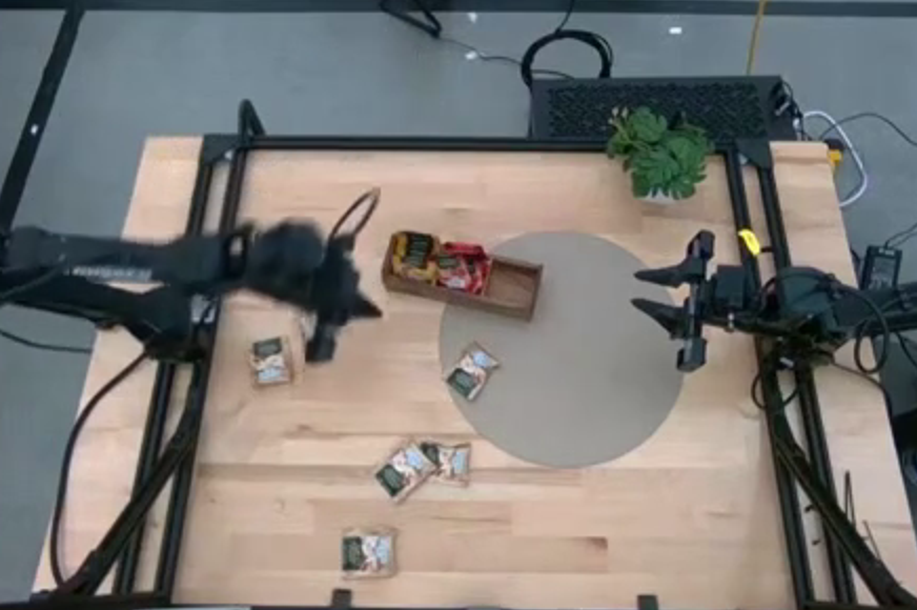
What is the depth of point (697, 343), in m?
0.81
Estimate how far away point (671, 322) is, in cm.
86.4
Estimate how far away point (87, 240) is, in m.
0.73
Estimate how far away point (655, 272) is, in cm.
86.7
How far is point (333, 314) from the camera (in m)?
0.88
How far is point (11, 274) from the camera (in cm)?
69.7
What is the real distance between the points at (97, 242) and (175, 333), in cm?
21.2
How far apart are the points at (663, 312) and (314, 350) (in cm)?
44.3
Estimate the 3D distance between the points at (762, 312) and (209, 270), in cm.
67.3
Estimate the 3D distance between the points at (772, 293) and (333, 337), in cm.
54.8
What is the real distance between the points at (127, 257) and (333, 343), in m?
0.26
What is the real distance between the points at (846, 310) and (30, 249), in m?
0.94
